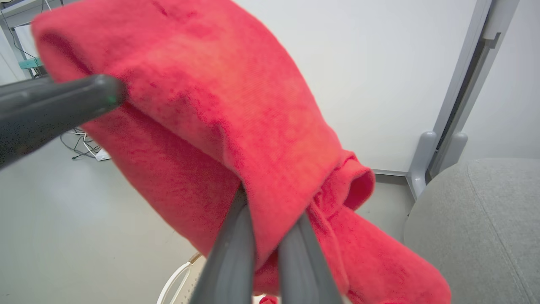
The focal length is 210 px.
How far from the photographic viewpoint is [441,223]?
32.7 cm

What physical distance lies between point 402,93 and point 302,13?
0.338 metres

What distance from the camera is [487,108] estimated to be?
513mm

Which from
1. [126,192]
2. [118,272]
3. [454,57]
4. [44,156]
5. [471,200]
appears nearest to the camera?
[471,200]

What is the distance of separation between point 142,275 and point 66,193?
2.202ft

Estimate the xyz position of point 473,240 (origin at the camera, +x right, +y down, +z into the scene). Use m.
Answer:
(0.273, 0.122, 0.260)

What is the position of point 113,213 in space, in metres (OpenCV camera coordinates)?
(-0.607, 0.248, 0.782)

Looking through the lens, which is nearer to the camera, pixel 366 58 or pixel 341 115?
pixel 366 58

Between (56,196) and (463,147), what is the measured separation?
5.201 ft

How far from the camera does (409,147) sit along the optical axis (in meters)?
0.640

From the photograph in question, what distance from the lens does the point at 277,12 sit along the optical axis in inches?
20.47

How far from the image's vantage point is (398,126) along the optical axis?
1.990 feet

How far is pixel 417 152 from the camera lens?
63.8 centimetres

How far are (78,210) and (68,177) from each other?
318 mm

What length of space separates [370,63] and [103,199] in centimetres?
110.2

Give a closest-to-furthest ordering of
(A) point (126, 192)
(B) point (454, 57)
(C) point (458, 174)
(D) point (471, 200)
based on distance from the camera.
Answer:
(D) point (471, 200) < (C) point (458, 174) < (B) point (454, 57) < (A) point (126, 192)

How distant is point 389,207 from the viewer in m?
0.682

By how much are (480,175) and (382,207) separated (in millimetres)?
402

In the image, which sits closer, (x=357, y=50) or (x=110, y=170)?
(x=357, y=50)

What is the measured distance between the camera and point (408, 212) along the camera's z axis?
66.1cm

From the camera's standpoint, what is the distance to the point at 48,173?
104.4cm

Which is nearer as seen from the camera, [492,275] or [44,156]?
[492,275]

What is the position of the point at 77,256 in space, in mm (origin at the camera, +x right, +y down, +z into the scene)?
(-633, 354, 644)
